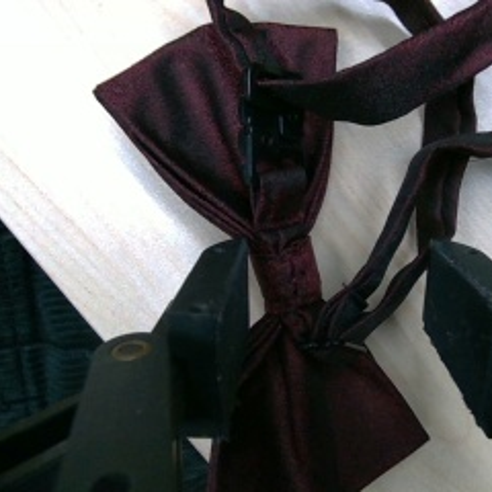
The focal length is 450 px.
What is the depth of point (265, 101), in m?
0.082
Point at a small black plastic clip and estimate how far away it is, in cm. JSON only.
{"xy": [273, 134], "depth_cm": 8.4}
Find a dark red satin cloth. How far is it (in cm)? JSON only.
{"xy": [326, 427], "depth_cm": 9.0}
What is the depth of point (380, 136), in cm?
11.8
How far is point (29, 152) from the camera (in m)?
0.121
